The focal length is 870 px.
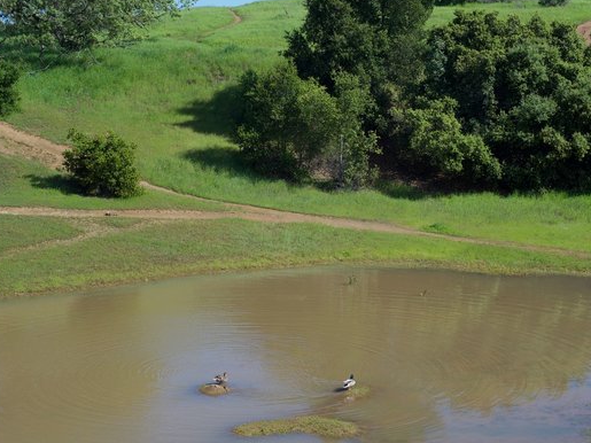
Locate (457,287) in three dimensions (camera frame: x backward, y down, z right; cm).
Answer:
(-2686, 204, 501)

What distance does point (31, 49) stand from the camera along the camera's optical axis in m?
51.6

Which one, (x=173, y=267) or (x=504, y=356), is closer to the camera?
(x=504, y=356)

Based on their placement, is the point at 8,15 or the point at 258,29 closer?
the point at 8,15

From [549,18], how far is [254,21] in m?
24.4

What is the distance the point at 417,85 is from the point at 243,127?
28.5ft

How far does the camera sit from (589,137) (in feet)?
120

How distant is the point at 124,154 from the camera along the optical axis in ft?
110

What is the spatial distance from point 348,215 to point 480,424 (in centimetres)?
1996

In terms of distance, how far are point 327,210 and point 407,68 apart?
10.4 meters

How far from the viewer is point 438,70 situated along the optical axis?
41.0 m

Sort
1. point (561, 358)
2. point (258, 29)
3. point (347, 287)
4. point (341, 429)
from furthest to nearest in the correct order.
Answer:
point (258, 29) → point (347, 287) → point (561, 358) → point (341, 429)

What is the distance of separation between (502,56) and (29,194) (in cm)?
2178

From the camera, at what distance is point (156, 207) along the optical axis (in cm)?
3361

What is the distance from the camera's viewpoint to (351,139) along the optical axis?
38373 mm

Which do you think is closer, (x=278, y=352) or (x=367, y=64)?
(x=278, y=352)

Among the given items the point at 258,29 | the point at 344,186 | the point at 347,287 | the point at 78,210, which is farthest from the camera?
the point at 258,29

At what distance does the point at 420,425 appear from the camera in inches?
620

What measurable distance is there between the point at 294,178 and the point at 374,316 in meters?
16.2

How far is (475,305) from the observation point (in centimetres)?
2461

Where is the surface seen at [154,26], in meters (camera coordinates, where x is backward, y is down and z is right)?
(-66.97, -14.91, -10.80)

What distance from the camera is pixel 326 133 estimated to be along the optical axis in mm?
38104

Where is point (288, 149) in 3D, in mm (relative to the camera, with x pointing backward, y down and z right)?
(-39290, -3236, -305)
